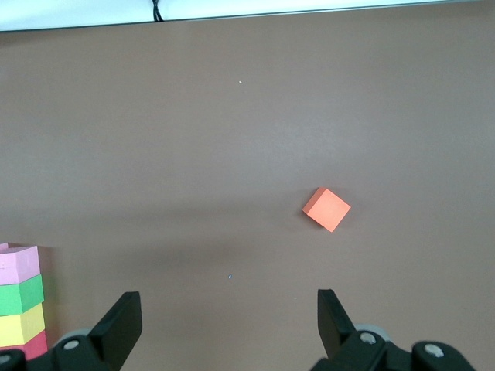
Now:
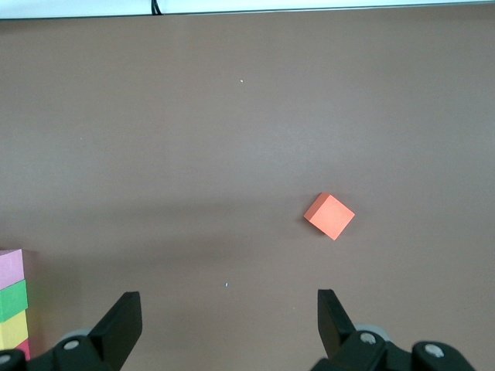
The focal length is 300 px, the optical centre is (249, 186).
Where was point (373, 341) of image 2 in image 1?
on the gripper
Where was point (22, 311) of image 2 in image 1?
[39, 303]
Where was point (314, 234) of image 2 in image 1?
[312, 227]
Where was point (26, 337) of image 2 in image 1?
[43, 328]
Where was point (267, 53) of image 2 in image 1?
[264, 55]
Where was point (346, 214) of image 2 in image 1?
[343, 207]
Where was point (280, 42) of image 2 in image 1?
[276, 44]
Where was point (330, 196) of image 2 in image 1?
[327, 190]
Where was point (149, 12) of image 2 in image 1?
[152, 19]
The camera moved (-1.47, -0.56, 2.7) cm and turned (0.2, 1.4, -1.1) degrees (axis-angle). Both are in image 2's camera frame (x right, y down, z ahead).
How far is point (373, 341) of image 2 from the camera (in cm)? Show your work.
In image 1: it moves with the camera, so can't triangulate
Estimated depth ~ 10.2 cm
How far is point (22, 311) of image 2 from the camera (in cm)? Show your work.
In image 1: (39, 303)
Lens distortion: small
Without the rotation = (39, 303) rotated by (-0.2, -1.4, 1.1) degrees = (25, 302)
Parallax in y = 302 - 311 = -9 px, too small to triangulate
Estimated depth ~ 59.8 cm
